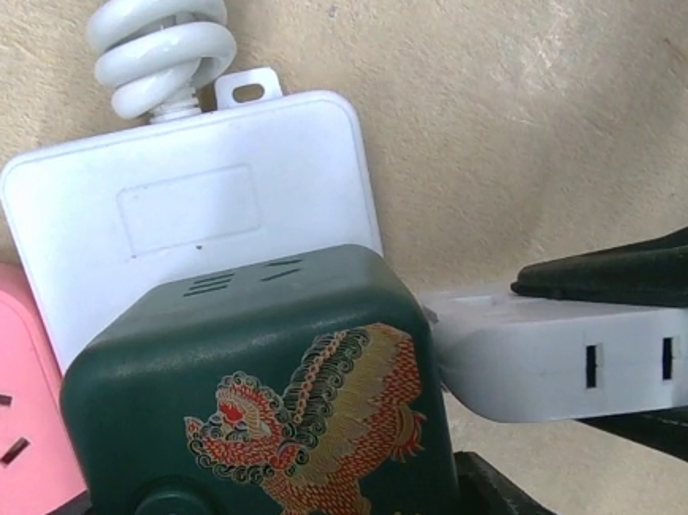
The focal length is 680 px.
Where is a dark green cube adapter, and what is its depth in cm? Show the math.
Location: (254, 396)
Endpoints: (93, 493), (445, 416)
Apparent span = sqrt((445 - 93)**2 + (493 - 416)**2) = 360 px
Actual span ~ 5.4 cm
Depth = focal length * actual span / apparent span = 680 * 5.4 / 360 = 10.2 cm
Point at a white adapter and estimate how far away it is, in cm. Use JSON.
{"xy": [544, 360], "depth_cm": 10.8}
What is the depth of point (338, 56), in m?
0.171
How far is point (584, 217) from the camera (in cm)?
19.3
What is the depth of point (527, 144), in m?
0.185
